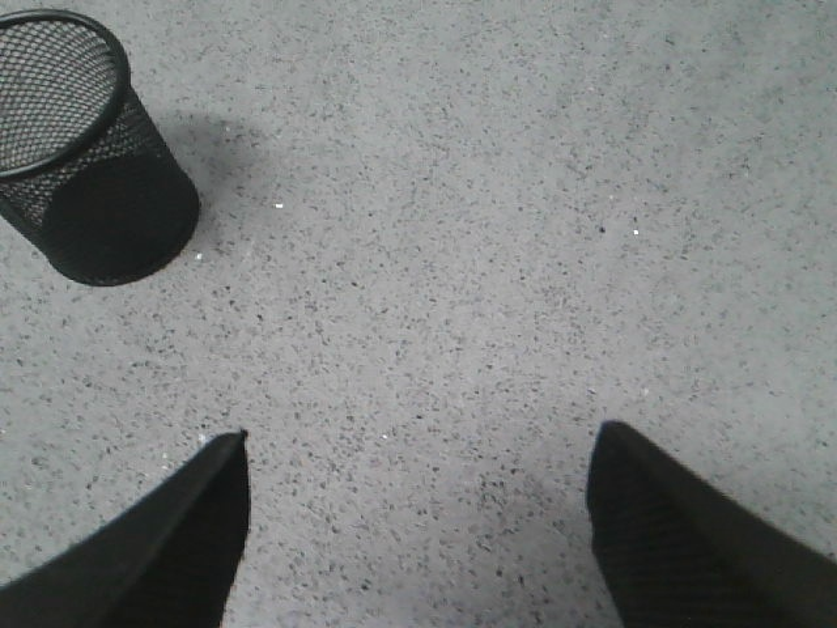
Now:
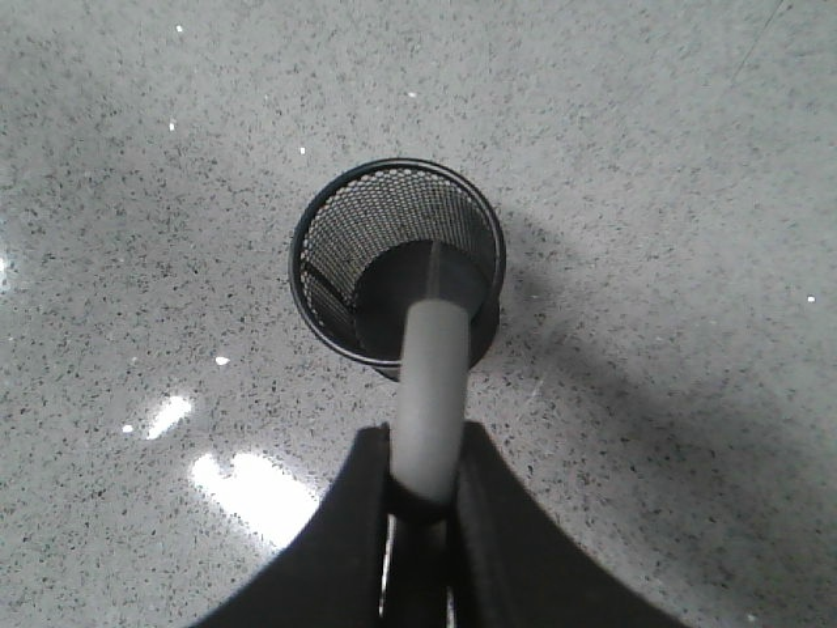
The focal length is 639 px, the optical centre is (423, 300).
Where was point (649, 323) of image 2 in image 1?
[339, 166]
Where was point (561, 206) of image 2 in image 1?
[237, 99]
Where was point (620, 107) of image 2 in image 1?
[271, 17]
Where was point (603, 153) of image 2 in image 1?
[265, 52]
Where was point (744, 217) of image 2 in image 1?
[396, 69]
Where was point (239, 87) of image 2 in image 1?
out of view
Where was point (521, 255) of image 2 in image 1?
[209, 146]
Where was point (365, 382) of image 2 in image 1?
[69, 296]
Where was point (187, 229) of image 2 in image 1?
out of view
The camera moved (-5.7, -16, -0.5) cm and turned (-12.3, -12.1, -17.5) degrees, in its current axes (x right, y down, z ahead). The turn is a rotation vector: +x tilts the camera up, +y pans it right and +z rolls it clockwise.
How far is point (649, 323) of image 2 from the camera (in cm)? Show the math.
In image 1: (339, 166)
Lens distortion: small
Without the rotation = (339, 166) rotated by (12.3, 12.1, 17.5) degrees = (541, 15)
Parallax in y = 15 - 323 = -308 px
Pixels from centre = 15 - 300 = -285 px
Depth = (focal length · move down - pixels from centre · move ahead) / parallax = (639 · (-16) - (-285) · (-0.5)) / (-308) = (-10224 - 142.5) / (-308) = -10366.5 / (-308) = 33.7 cm
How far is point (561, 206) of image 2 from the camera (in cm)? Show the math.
In image 1: (237, 99)
Lens distortion: small
Without the rotation = (237, 99) rotated by (12.3, 12.1, 17.5) degrees = (459, -86)
Parallax in y = -86 - 206 = -292 px
Pixels from centre = -86 - 300 = -386 px
Depth = (focal length · move down - pixels from centre · move ahead) / parallax = (639 · (-16) - (-386) · (-0.5)) / (-292) = (-10224 - 193) / (-292) = -10417 / (-292) = 35.7 cm
